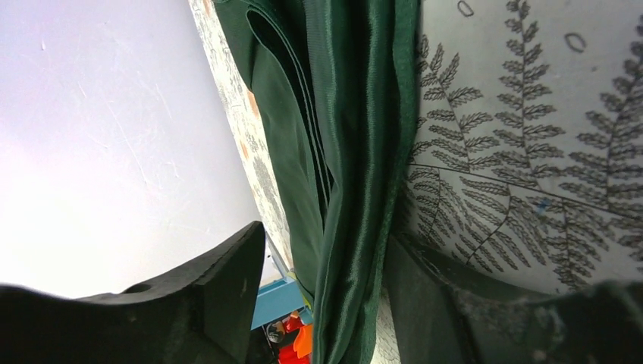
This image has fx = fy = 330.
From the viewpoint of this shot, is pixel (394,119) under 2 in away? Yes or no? No.
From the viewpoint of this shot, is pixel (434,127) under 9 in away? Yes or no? Yes.
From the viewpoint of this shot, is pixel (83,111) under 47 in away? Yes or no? Yes.
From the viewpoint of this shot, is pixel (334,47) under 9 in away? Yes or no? Yes.
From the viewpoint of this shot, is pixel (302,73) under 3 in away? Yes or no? No.
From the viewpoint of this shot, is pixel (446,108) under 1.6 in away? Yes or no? No.
